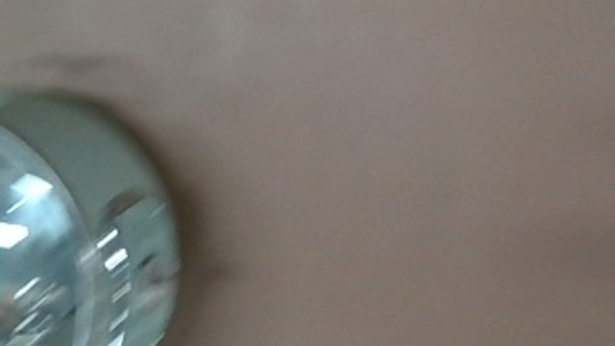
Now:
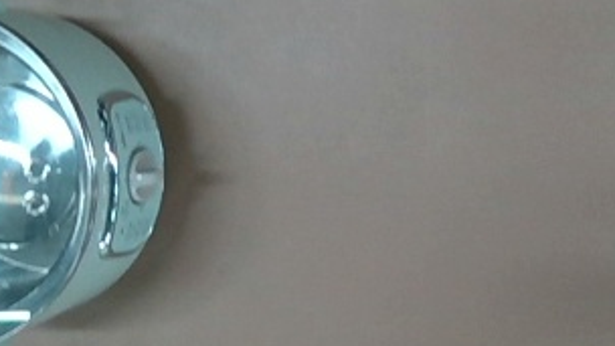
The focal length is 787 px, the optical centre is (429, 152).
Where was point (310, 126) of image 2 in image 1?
[334, 223]
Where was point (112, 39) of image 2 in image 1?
[124, 119]
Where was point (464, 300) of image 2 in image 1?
out of view
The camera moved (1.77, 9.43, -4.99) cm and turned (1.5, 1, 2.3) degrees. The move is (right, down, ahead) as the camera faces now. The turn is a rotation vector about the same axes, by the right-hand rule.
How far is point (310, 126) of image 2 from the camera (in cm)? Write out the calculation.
In image 1: (334, 223)
Lens distortion: small
Corrected for the turn = (334, 223) rotated by (-1.5, -1, -2.3) degrees = (323, 248)
Parallax in y = 248 − 126 = 122 px
Pixels from centre = 248 − 152 = 96 px
Depth = (focal length × move down − pixels from centre × move ahead) ÷ parallax = (787 × 9.43 − 96 × (-4.99)) ÷ 122 = (7421.41 − (-479.04)) ÷ 122 = 7900.45 ÷ 122 = 64.8 cm
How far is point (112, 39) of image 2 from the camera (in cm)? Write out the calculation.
In image 1: (124, 119)
Lens distortion: small
Corrected for the turn = (124, 119) rotated by (-1.5, -1, -2.3) degrees = (108, 152)
Parallax in y = 152 − 39 = 113 px
Pixels from centre = 152 − 152 = 0 px
Depth = (focal length × move down − pixels from centre × move ahead) ÷ parallax = (787 × 9.43 − 0 × (-4.99)) ÷ 113 = (7421.41 − 0) ÷ 113 = 7421.41 ÷ 113 = 65.7 cm
